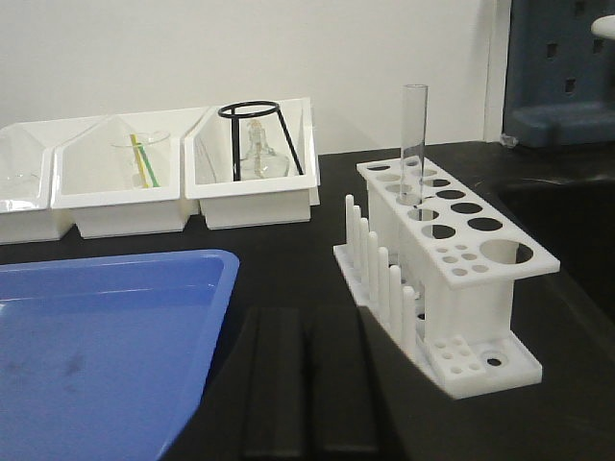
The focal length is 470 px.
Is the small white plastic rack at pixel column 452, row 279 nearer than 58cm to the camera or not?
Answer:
Yep
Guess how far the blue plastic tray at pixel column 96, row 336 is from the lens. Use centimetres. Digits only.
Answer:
41.8
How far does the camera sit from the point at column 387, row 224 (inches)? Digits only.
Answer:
16.6
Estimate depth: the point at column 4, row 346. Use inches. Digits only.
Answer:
16.6
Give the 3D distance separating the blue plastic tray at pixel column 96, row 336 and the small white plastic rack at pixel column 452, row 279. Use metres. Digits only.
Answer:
0.309
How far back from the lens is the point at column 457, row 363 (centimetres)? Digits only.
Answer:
32.8
